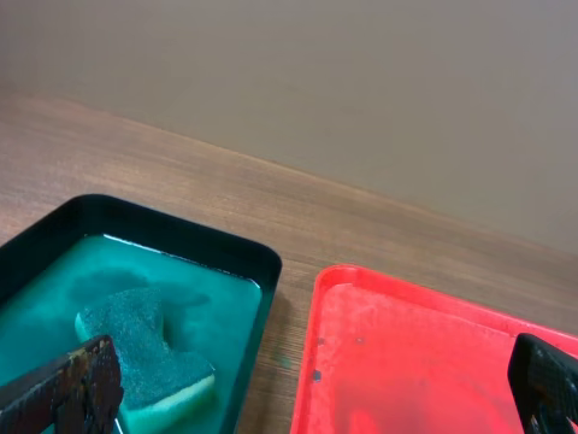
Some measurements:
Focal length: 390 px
Operator: How far in front of the tool tip does the sponge sit along the tool axis, ignoring sideways offset, in inches?
Robot: 3.6 in
Operator: Give the two-axis move, ignoring depth, that centers the gripper on the sponge. [inches]
Robot: 3.4 in left, 4.4 in down
